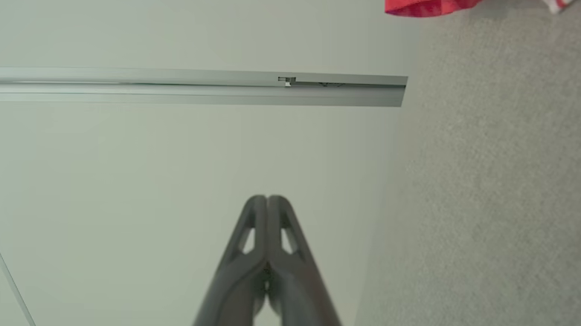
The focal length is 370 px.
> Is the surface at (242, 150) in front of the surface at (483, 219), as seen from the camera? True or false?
false
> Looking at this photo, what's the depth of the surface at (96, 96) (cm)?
The surface at (96, 96) sits about 75.1 centimeters away.
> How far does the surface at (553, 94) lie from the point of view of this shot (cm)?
18.9 centimeters, roughly.
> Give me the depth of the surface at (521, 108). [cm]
21.2 centimeters or so.
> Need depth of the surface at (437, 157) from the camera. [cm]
31.8 centimeters or so.
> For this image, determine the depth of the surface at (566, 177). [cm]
Looks like 17.8 centimeters.
